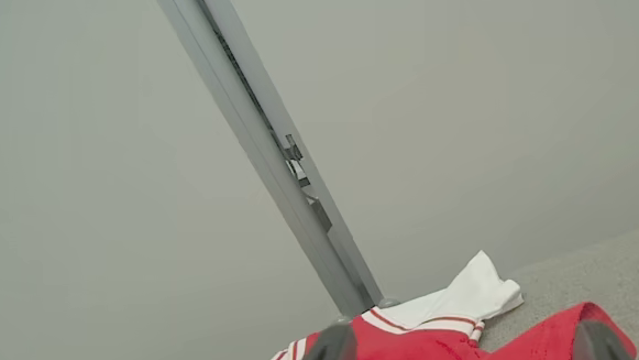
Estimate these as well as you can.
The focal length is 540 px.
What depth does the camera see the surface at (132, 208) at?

Approx. 31.1 inches.

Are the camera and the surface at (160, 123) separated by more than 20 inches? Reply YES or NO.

YES.

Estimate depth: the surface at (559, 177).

Approx. 24.1 inches.

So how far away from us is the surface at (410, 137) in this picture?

Approx. 25.6 inches.

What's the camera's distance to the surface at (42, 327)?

Approx. 35.8 inches.

